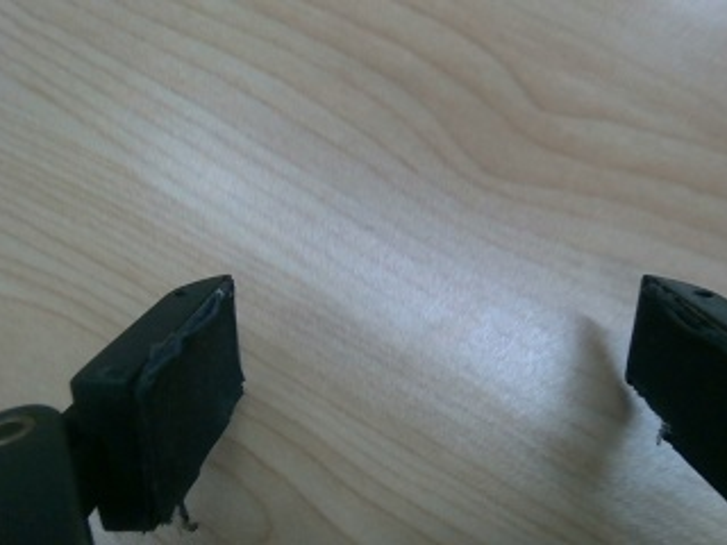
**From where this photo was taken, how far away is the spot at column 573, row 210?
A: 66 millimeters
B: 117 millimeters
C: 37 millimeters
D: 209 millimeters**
B

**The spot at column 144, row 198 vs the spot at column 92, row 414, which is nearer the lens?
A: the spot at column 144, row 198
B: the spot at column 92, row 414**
B

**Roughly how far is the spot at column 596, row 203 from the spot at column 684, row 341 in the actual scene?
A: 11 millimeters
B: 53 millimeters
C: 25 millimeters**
B

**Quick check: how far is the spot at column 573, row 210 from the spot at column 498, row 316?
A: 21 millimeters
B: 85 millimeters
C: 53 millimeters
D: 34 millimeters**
D

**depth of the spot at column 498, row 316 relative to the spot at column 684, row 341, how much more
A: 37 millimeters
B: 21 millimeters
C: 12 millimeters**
A

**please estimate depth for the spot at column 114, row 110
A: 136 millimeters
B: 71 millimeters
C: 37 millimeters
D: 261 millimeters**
A

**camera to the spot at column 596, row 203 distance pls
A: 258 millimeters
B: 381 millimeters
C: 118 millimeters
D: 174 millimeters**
C

